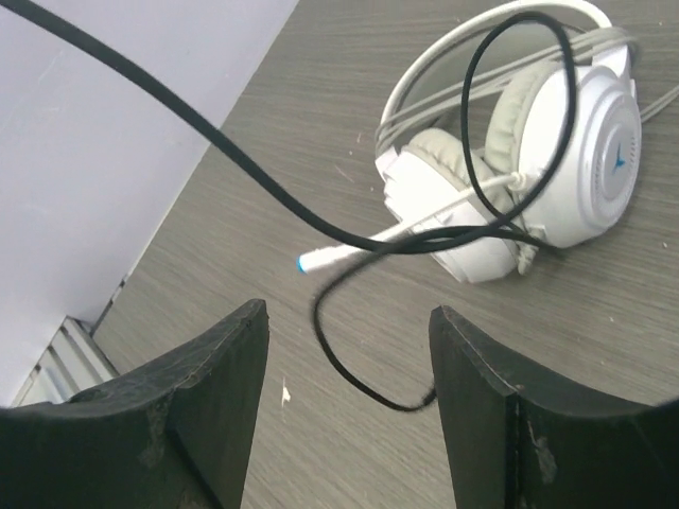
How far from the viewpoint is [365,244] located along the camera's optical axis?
0.726 ft

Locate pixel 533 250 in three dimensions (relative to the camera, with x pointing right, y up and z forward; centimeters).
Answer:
(10.4, 0.2, 24.1)

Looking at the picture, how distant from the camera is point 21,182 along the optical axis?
553 millimetres

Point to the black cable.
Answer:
[240, 157]

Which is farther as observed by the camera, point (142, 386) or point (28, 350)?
point (28, 350)

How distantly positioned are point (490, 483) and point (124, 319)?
549mm

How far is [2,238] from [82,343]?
155mm

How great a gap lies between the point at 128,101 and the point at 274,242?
0.320 meters

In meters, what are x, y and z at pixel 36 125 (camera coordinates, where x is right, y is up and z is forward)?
(-0.354, 0.151, 0.547)

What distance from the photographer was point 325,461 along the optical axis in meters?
0.325

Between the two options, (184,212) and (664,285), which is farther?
(184,212)

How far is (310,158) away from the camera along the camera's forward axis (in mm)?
474

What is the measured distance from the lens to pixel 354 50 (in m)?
0.508

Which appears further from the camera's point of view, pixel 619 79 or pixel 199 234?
pixel 199 234

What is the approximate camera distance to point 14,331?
59.7cm

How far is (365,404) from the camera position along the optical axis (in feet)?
1.068

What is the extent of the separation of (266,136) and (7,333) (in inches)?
16.42

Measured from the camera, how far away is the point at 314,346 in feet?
1.224
